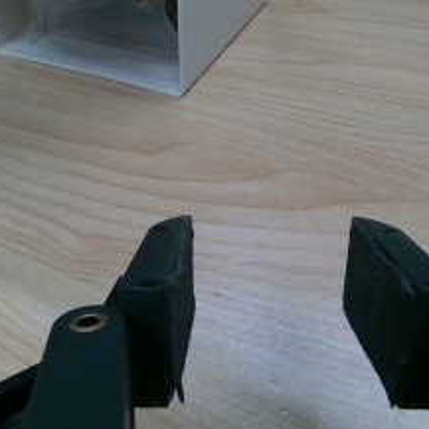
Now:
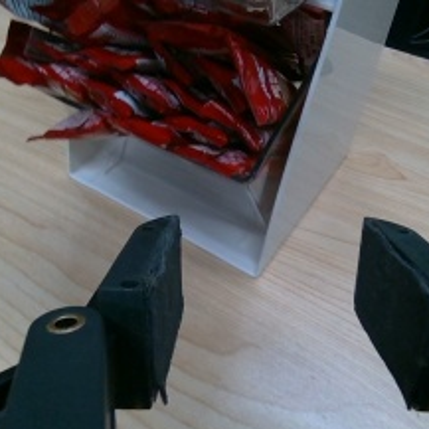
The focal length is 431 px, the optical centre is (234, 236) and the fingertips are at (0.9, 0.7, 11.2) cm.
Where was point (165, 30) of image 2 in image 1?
out of view
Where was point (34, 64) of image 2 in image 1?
out of view
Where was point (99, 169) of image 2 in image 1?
[25, 41]
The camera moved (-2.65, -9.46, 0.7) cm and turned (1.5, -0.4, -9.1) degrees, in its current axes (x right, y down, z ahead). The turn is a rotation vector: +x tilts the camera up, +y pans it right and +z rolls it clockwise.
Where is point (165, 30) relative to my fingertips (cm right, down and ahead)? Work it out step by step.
Match in image 1: out of view, so can't triangulate
Estimated depth ≈ 14.8 cm
Right of the camera = (x - centre x) · depth / focal length = (165 - 234) · 14.8 / 431 = -2.4 cm
Down from the camera = (y - centre y) · depth / focal length = (30 - 236) · 14.8 / 431 = -7.1 cm
From the fingertips = (right, down, depth) - fingertips = (-2.4, -7.1, 14.8) - (0.9, 0.7, 11.2) = (-3.3, -7.8, 3.6) cm
Is that point where the fingertips would close? no
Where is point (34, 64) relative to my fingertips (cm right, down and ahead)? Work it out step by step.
Match in image 1: out of view, so can't triangulate
Estimated depth ≈ 17.6 cm
Right of the camera = (x - centre x) · depth / focal length = (34 - 234) · 17.6 / 431 = -8.2 cm
Down from the camera = (y - centre y) · depth / focal length = (64 - 236) · 17.6 / 431 = -7.0 cm
From the fingertips = (right, down, depth) - fingertips = (-8.2, -7.0, 17.6) - (0.9, 0.7, 11.2) = (-9.1, -7.7, 6.4) cm
Is that point where the fingertips would close? no
